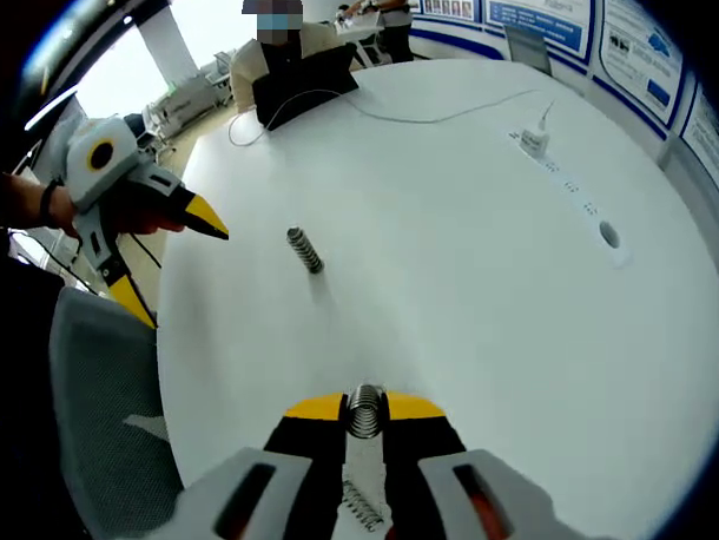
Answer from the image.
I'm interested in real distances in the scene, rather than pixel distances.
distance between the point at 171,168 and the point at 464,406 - 3.405 metres
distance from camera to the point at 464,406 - 0.157 metres
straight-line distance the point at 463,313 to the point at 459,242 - 0.071 metres
